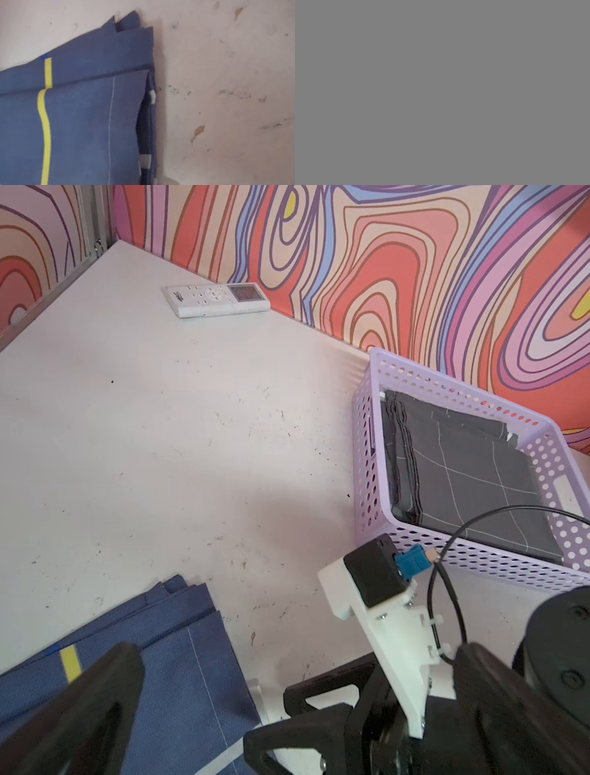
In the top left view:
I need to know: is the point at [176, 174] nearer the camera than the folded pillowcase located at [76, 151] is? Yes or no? Yes
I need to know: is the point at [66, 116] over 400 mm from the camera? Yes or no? No
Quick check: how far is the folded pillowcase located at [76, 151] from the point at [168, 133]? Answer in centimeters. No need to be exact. It's about 7 cm.
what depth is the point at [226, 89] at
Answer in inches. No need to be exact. 5 in from the camera.
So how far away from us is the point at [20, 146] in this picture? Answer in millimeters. Roughly 185 mm from the viewpoint.
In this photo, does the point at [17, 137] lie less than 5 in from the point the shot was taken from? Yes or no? No
